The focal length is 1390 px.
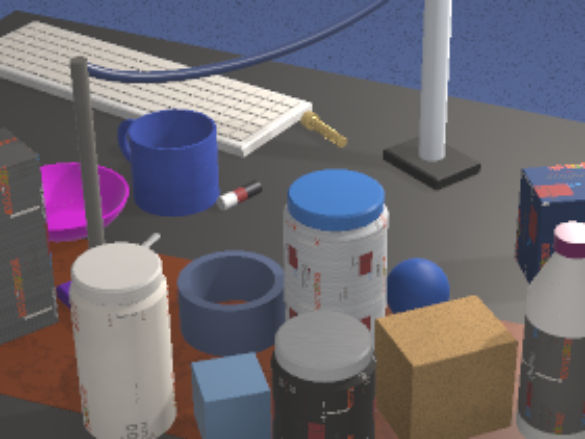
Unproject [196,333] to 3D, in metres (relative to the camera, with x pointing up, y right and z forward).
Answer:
(-0.098, -0.082, 1.190)

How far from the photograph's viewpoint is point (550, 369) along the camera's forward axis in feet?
3.44

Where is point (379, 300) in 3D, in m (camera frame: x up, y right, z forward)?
(-0.067, 0.072, 1.157)

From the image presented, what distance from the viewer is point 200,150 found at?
1.36m

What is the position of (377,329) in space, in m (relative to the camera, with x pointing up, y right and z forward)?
(-0.086, 0.066, 1.091)

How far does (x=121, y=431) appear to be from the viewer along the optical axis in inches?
42.38

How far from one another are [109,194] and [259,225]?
15.6 centimetres

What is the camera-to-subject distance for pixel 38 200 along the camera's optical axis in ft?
3.83

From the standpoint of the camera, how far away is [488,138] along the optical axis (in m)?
1.52

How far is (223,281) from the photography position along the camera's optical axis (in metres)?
1.25

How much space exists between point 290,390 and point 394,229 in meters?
0.39

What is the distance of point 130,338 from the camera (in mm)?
1032

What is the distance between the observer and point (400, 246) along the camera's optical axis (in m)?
1.34

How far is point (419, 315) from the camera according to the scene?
1.09m
